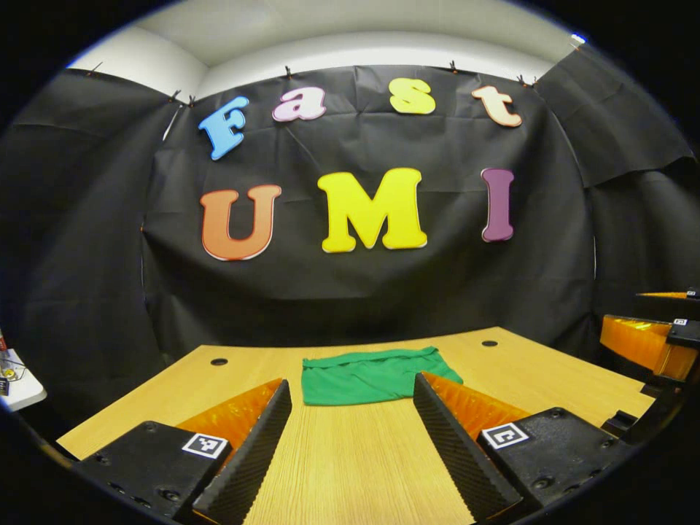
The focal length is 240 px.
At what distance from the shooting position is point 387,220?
2.443ft

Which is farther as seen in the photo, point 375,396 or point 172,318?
point 172,318

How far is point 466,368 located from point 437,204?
1.970 feet

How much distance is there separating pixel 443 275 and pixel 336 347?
0.455 metres

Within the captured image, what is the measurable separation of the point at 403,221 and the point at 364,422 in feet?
2.140

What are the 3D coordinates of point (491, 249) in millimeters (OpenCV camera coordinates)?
(524, -58, 749)

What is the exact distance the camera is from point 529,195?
691mm

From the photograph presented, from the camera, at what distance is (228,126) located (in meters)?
0.721

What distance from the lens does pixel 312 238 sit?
73.7cm

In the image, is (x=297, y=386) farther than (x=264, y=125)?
No

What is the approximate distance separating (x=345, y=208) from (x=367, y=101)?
0.561 metres

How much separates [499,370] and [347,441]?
15.94 inches

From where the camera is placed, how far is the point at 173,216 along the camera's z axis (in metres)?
0.689

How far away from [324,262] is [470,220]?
541 millimetres

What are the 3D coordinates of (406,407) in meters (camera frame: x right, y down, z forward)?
(0.111, 0.319, 0.361)

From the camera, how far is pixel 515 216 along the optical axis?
721mm

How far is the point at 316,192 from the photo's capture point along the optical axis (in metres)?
0.743

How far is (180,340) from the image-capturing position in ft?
2.306

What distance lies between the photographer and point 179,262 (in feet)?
2.283

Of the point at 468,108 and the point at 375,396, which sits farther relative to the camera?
the point at 468,108

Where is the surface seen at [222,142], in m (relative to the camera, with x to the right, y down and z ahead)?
(-0.509, -0.549, 0.718)
